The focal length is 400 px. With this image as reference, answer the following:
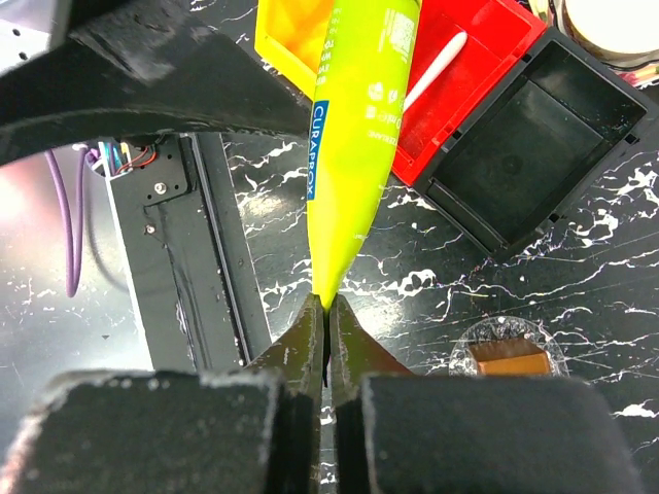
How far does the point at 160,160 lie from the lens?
50.5 centimetres

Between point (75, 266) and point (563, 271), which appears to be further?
point (75, 266)

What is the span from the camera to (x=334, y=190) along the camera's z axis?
0.128 meters

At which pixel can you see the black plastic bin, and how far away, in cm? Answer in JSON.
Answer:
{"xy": [525, 133], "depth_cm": 42.4}

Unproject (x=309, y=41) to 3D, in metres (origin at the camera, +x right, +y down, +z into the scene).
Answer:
(-0.029, -0.248, 0.474)

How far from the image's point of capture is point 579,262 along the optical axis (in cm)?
41.4

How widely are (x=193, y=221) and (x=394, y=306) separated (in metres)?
0.267

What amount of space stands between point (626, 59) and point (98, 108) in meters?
0.425

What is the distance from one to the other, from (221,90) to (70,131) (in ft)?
0.173

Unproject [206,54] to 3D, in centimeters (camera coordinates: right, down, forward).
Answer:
(-4.8, -7.4, 15.1)

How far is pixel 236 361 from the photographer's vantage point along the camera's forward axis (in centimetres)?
48.7

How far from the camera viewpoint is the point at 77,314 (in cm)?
53.4

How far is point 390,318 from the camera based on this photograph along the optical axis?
452 millimetres

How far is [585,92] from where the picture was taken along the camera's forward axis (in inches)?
14.71

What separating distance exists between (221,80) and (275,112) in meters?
0.023

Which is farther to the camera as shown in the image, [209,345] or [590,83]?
[209,345]

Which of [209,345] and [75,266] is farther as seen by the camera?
[75,266]

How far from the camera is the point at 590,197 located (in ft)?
1.356
